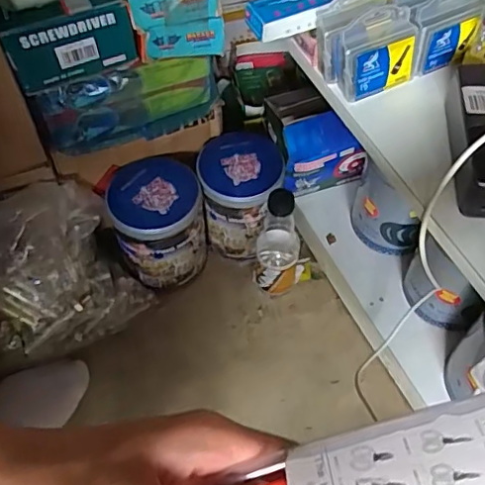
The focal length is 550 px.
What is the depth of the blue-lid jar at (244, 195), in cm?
77.2
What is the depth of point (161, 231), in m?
0.689
